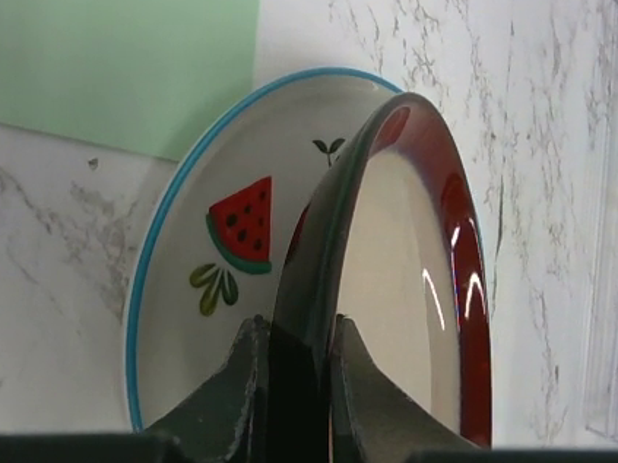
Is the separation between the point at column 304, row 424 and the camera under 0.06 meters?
No.
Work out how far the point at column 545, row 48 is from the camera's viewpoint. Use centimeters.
Close to 40.4 centimeters.
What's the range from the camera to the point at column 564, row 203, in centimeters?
Depth: 43.5 centimeters.
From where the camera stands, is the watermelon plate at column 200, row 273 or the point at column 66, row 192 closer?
The point at column 66, row 192 sits closer.
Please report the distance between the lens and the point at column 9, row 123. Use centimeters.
I'd estimate 16.0 centimeters.
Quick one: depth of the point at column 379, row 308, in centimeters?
Roughly 23.1 centimeters from the viewpoint.
